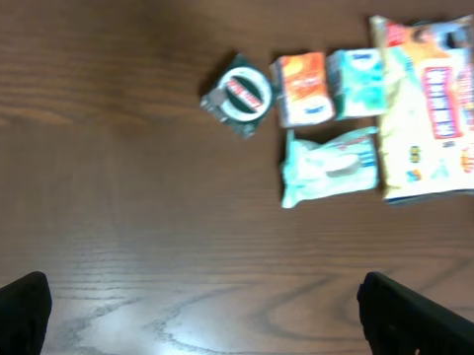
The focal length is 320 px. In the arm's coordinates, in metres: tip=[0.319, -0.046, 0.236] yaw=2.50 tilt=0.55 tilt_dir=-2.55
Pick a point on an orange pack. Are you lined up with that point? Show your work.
Orange pack: pixel (305, 105)
Spot straight below the gripper: (152, 224)
Offset right in the image ~ 0.153 m
Offset up in the image ~ 0.126 m
Image right, in the arm's axes = (cos(yaw), sin(yaw)) = (cos(2.50), sin(2.50)) = (-0.801, 0.598)
Image up, in the arm's axes = (-sin(yaw), cos(yaw)) = (-0.598, -0.801)
Move = offset right * image right + offset up * image up = 0.153 * (-0.801, 0.598) + 0.126 * (-0.598, -0.801) = (-0.198, -0.009) m
Target = tip + move = (0.319, -0.046) + (-0.198, -0.009) = (0.121, -0.055) m
Distance to move = sqrt((-0.198)**2 + (-0.009)**2) = 0.198 m
Lined up (within 0.02 m)? 0.198 >= 0.02, so no
